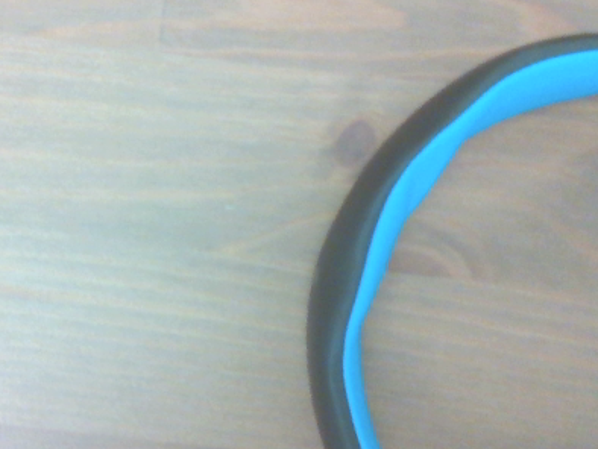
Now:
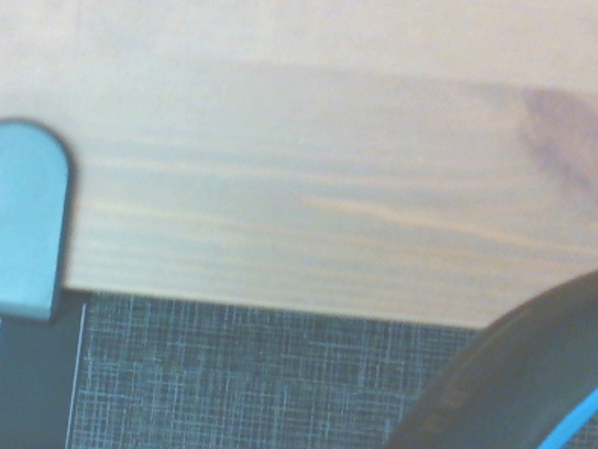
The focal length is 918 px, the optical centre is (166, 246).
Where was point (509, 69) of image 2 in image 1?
[239, 429]
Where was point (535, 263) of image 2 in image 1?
out of view
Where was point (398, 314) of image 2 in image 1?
out of view
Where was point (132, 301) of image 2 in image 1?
hidden
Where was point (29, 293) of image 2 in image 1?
out of view
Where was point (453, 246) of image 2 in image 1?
out of view
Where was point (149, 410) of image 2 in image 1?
out of view
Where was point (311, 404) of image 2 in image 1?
out of view
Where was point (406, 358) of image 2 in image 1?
out of view
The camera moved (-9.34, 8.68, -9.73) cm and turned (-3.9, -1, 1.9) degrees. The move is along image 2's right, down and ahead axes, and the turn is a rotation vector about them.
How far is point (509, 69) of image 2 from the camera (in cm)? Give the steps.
In image 1: (239, 429)
Lens distortion: small
Corrected for the turn = (239, 429) rotated by (3.9, 1, -1.9) degrees = (259, 362)
Disparity in y = 362 - 69 = 293 px
Pixels from centre = 362 - 246 = 116 px
Depth = (focal length * move down - pixels from centre * move ahead) / disparity = (918 * 8.68 - 116 * (-9.73)) / 293 = (7968.24 - (-1128.68)) / 293 = 9096.92 / 293 = 31.0 cm
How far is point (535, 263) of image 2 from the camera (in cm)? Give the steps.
In image 1: out of view, so can't triangulate
Estimated depth ~ 31.3 cm
